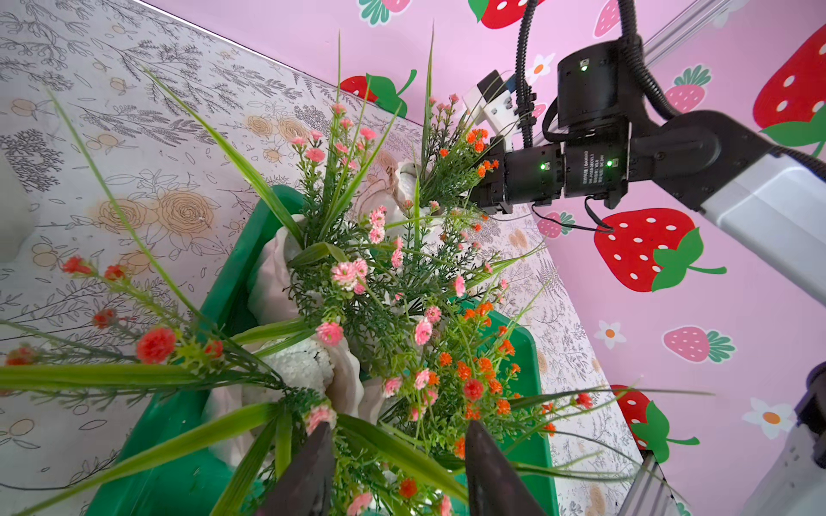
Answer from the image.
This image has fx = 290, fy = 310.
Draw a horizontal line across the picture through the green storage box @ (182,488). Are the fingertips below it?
no

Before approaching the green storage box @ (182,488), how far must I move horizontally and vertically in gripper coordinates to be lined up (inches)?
left by 5.6 inches, then down by 4.5 inches

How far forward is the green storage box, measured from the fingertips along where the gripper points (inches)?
1.7 inches

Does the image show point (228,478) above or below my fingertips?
below

